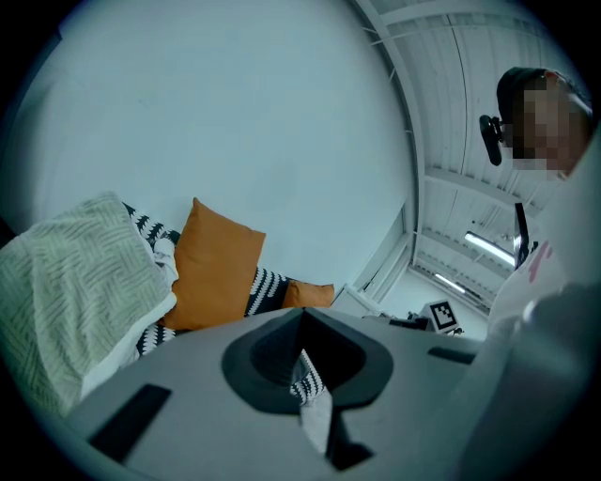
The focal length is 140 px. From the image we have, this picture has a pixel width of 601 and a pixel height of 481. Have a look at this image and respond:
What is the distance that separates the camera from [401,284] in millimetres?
4537

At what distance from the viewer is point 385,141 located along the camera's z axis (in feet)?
3.24

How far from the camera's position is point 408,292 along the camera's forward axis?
4.25m

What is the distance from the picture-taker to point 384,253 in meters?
2.70

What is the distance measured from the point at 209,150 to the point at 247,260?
0.47 meters

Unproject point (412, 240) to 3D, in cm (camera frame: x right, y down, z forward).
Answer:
(330.6, 3.8, 349.7)

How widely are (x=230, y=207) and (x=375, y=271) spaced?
3124 millimetres

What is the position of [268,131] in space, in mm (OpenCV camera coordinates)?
(-135, -473, 523)

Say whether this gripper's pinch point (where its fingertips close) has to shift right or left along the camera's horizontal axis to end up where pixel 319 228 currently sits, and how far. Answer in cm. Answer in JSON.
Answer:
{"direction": "right", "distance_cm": 13.1}

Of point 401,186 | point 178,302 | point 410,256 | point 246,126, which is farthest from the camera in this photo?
point 410,256

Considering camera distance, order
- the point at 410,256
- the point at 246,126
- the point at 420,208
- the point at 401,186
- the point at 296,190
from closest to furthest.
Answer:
the point at 246,126
the point at 296,190
the point at 401,186
the point at 420,208
the point at 410,256

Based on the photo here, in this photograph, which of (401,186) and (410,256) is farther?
(410,256)

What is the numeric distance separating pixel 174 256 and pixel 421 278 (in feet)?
20.90

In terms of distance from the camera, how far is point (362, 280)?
258.9 centimetres

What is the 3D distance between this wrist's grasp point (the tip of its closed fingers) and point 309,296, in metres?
0.75

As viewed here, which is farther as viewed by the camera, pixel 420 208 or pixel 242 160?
pixel 420 208

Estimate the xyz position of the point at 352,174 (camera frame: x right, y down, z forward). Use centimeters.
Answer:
(37.7, -46.3, 91.7)

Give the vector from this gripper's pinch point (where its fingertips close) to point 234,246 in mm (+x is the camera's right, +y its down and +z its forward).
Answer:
(-274, -25, 444)

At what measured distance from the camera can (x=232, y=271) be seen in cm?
53.5

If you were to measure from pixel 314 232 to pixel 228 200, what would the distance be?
0.56 metres

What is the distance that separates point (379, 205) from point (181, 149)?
1.56m

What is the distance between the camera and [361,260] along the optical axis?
154.7 cm

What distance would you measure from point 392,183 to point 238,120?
59.42 inches

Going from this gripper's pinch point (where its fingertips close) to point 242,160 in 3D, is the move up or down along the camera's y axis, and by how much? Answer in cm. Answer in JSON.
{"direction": "up", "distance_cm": 38.5}

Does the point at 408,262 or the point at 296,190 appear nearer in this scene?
the point at 296,190

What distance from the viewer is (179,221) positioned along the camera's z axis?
0.47 m

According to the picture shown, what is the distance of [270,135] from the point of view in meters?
0.54
